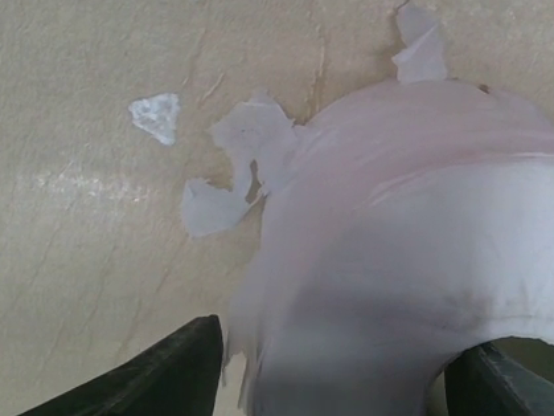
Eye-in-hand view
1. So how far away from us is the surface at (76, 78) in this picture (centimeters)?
About 19.7 cm.
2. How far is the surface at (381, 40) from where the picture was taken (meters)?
0.191 m.
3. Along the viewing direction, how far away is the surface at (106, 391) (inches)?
That's 3.8 in.
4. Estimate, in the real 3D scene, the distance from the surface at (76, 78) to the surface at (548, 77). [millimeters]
161 mm
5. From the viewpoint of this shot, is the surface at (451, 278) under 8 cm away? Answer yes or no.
No
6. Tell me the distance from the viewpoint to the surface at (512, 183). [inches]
That's 4.0 in.
